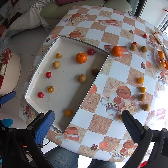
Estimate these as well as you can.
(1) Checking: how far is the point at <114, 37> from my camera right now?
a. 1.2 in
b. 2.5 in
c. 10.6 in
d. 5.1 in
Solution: c
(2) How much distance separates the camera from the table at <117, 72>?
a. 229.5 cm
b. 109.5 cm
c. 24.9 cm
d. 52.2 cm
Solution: c
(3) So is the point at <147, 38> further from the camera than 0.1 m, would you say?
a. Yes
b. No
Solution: a
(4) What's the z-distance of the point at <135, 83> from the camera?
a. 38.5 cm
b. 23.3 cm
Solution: b
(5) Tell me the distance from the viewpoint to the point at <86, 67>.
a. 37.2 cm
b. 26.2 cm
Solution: b
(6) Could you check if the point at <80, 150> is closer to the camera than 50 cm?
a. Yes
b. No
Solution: a
